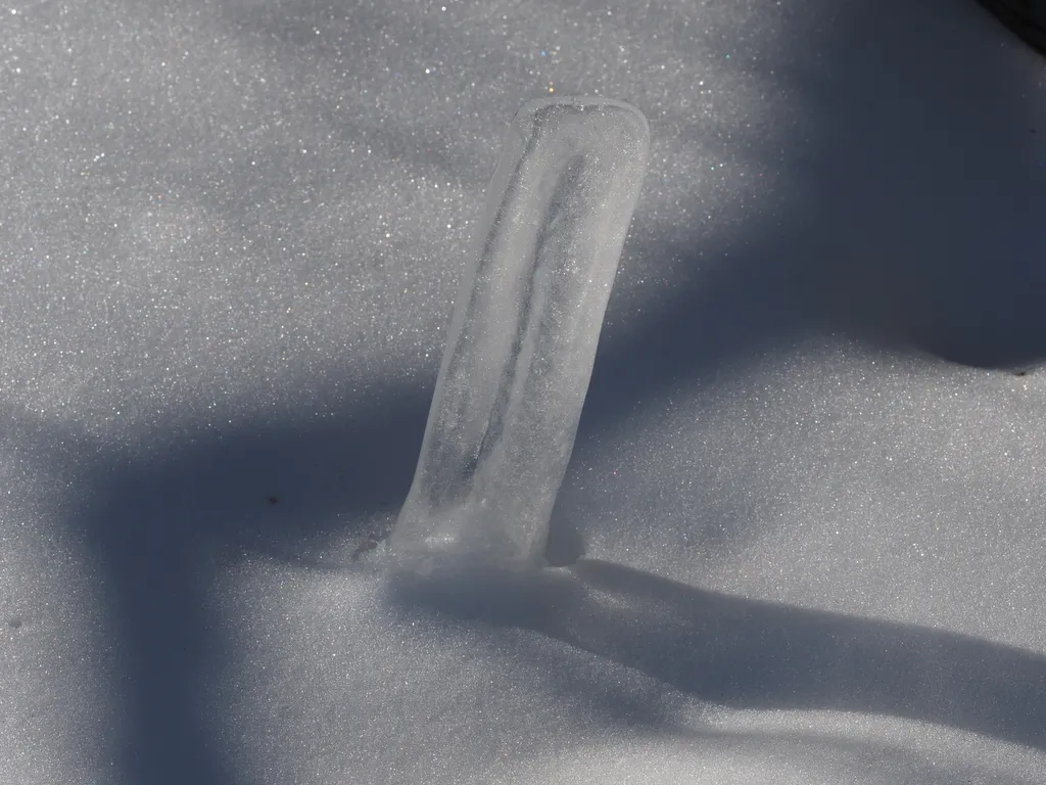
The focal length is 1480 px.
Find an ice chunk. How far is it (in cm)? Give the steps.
Location: (525, 334)
Edges: (460, 554), (595, 98)
Apparent span = √((595 − 460)² + (554 − 98)²) = 476 px
Real span ≈ 15.0 cm
Depth = focal length × real span / apparent span = 1480 × 15.0 / 476 = 46.6 cm
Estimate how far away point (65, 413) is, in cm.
50.0
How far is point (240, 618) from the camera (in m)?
0.482
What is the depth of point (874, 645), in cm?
49.4
